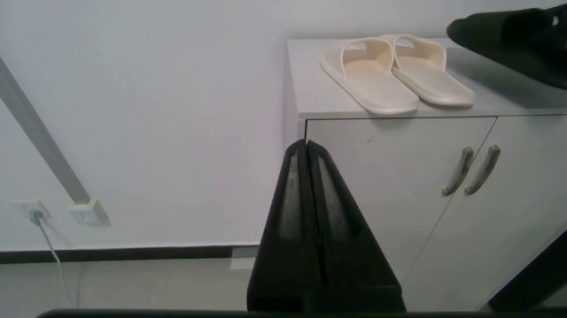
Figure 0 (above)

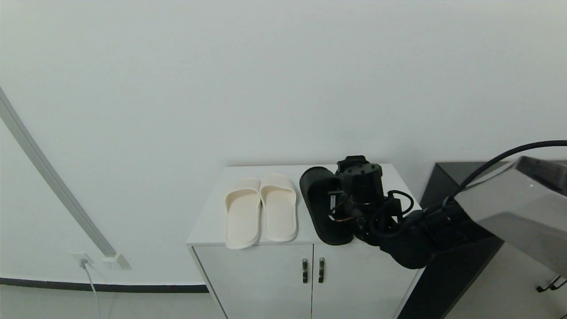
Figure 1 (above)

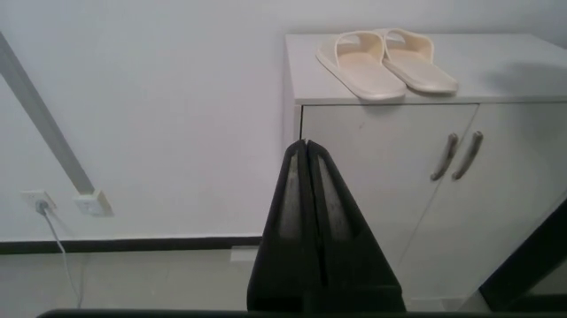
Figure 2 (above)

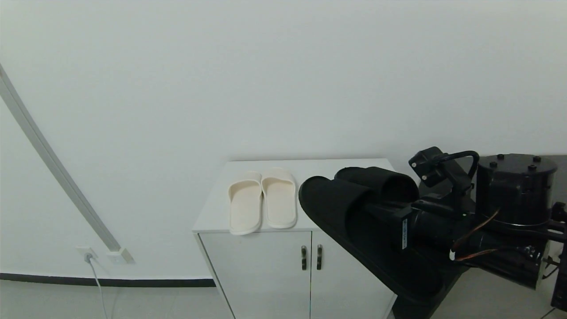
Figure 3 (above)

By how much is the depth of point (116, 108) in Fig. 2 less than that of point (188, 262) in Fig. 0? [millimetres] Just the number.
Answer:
283
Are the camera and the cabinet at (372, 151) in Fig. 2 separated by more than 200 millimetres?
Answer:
yes
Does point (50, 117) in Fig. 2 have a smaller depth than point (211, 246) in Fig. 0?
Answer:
yes
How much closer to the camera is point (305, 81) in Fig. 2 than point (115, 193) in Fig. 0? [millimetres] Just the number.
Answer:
335
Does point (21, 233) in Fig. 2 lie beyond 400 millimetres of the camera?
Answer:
yes
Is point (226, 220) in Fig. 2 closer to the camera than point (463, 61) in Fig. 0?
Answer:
no
